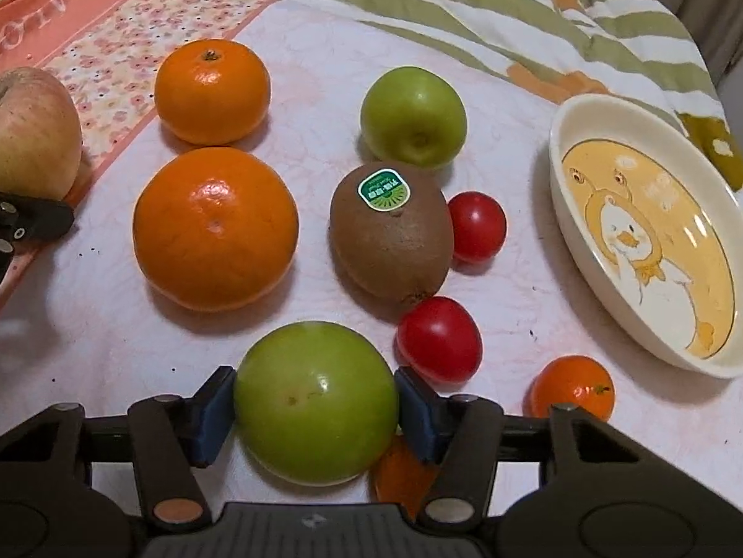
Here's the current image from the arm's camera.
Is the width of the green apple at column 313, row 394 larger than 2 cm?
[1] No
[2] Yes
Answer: 2
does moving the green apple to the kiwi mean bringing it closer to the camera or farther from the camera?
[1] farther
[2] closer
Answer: 1
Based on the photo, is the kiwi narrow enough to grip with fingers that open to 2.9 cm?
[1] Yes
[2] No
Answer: 2
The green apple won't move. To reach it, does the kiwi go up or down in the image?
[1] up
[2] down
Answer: 2
